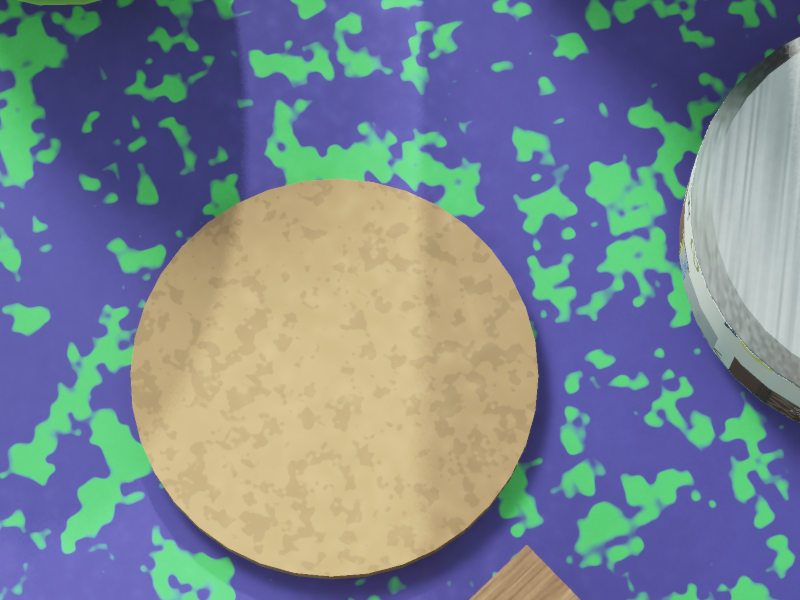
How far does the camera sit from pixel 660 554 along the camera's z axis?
1.981 ft

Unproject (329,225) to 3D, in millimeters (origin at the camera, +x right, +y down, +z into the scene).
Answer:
(-15, -16, 618)

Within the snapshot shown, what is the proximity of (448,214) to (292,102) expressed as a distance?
4.3 cm

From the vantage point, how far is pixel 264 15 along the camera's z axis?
0.63 metres

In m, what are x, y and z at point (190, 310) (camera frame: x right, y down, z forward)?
(-0.045, 0.002, 0.613)

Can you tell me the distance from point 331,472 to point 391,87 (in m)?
0.09

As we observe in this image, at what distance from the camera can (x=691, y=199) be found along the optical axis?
23.26 inches

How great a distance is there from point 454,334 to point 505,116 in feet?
0.17

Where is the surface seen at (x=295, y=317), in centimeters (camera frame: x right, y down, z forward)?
(-2.2, 0.4, 61.3)

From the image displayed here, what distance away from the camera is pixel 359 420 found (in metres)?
0.61

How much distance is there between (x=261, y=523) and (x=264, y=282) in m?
0.05

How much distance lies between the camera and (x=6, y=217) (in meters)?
0.62

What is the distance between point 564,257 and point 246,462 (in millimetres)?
82

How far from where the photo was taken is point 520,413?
607 mm

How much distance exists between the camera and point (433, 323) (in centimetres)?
61.2

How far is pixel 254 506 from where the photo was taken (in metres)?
0.60

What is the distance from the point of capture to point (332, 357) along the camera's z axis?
0.61 meters

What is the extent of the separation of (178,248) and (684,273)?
0.11m
